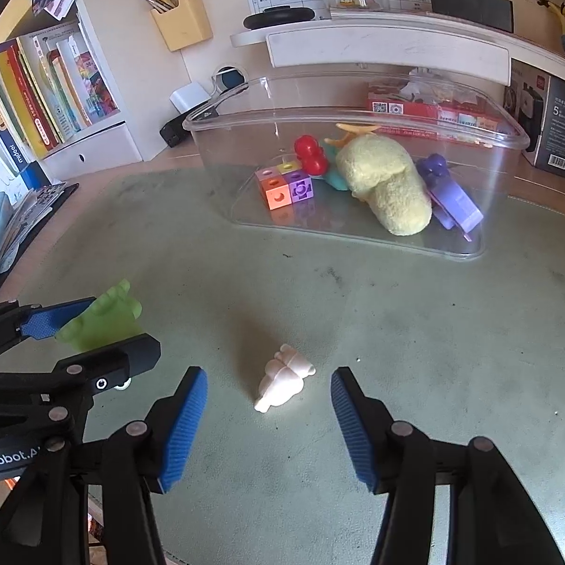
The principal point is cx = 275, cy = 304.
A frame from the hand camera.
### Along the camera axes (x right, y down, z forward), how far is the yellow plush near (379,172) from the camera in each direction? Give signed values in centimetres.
7.3, -8.1, 16.8

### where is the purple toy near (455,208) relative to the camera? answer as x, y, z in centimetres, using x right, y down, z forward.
11.6, -5.3, 14.6

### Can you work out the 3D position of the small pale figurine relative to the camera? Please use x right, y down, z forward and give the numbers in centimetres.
0.9, 3.5, 13.5

